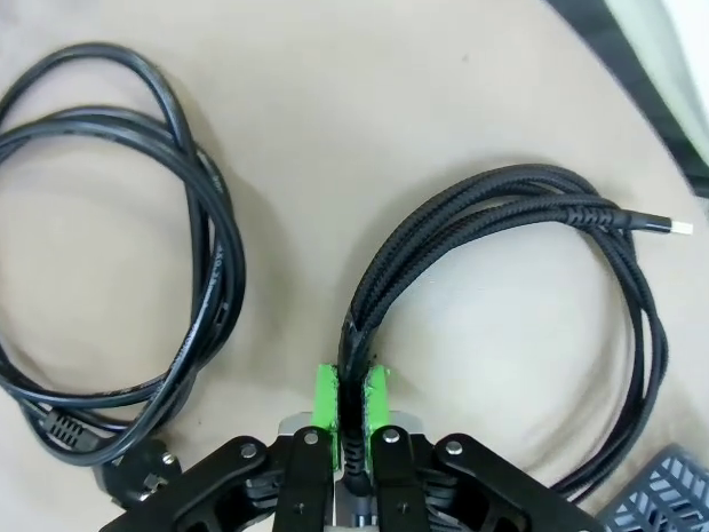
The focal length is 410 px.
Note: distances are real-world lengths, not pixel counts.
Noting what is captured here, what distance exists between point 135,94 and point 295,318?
0.105 meters

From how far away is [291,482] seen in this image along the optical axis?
0.274ft

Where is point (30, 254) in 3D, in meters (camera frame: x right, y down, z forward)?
(-0.139, -0.006, 0.139)

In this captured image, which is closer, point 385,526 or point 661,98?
point 385,526

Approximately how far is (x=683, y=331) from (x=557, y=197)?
0.131 m

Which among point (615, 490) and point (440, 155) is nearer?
point (440, 155)

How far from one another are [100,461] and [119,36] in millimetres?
165

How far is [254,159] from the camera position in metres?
0.140

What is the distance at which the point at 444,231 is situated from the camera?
5.34 inches

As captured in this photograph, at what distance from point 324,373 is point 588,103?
0.494 feet

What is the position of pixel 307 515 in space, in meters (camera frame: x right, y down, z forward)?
(-0.010, 0.051, 0.073)

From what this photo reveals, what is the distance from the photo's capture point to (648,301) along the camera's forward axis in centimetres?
15.1

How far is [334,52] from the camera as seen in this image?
133 millimetres

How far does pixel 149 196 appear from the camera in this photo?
13.9 centimetres

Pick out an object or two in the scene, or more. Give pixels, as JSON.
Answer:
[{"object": "braided cable", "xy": [506, 205]}]

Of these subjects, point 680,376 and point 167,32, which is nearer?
point 167,32

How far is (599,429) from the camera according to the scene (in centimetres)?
18.5

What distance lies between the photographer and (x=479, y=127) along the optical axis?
0.143 meters
